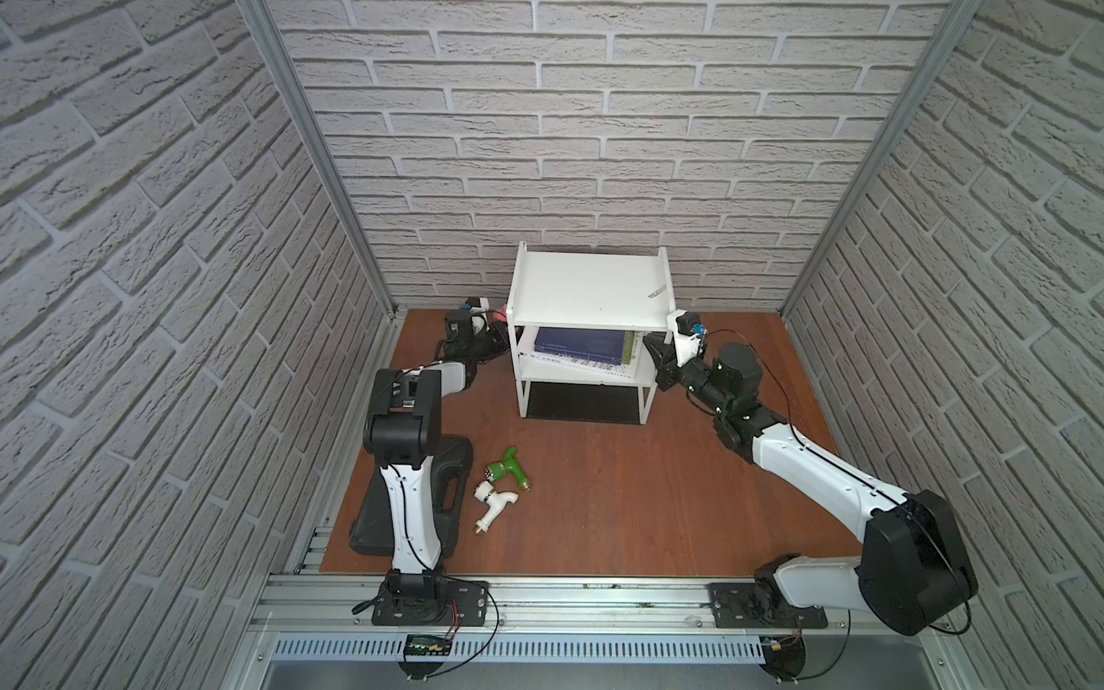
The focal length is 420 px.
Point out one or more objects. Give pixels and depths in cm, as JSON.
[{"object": "round black connector puck", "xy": [785, 658], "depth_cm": 71.2}, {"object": "small green circuit board", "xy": [414, 644], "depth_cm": 73.5}, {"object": "white plastic faucet", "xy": [495, 501], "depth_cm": 85.8}, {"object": "green toy drill", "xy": [495, 471], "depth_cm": 88.4}, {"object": "aluminium front rail", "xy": [595, 608], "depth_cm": 76.7}]
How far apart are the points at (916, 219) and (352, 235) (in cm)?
123.2
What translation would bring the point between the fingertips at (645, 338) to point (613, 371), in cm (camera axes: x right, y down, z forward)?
-5.4, 6.7, 6.1
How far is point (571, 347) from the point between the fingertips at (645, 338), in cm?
16.0
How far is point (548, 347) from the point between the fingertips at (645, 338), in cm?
20.4
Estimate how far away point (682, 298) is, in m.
1.241
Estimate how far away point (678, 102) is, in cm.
83.1
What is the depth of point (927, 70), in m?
0.761
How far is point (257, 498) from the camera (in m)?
0.743
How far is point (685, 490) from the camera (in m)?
0.893
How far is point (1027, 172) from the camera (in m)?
0.605
